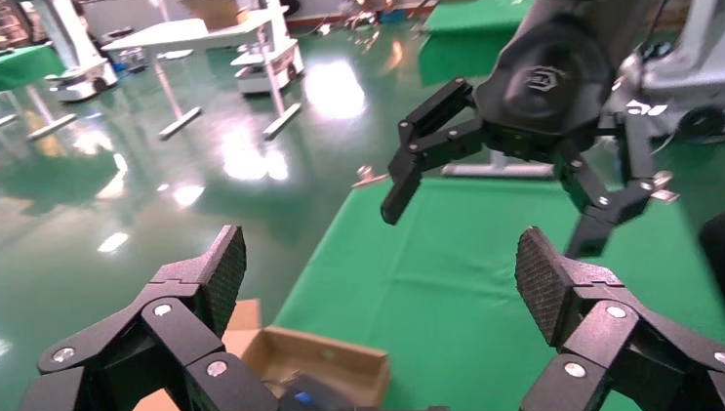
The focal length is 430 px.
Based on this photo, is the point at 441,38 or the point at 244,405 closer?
the point at 244,405

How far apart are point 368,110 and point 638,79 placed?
6.036 feet

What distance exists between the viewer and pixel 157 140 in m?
3.521

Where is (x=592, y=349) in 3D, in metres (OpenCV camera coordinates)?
(0.050, 0.031, 0.091)

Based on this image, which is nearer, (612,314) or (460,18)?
(612,314)

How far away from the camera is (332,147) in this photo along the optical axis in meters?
2.971

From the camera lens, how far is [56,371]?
85mm

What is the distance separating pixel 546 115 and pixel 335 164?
254.5 centimetres

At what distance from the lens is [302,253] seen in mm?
2091

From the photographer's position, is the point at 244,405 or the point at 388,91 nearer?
the point at 244,405

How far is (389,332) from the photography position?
0.601 m

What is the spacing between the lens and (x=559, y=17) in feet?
0.879

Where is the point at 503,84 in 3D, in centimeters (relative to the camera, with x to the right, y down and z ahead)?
(9.0, -7.7, 27.5)

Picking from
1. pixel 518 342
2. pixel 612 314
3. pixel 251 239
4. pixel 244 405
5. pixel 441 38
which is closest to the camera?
pixel 244 405

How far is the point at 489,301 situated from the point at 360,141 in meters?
2.459

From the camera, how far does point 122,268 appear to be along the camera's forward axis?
2.140 meters

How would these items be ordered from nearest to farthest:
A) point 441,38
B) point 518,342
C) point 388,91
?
point 518,342 < point 441,38 < point 388,91

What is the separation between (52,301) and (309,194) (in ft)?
4.577

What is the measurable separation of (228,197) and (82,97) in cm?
320.8

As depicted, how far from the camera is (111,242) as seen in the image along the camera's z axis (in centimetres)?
235.0

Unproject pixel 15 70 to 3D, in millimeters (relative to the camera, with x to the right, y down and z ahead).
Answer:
(-3157, -1224, 3804)

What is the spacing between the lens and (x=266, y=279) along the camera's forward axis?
1.965 metres

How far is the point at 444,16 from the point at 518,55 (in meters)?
1.787
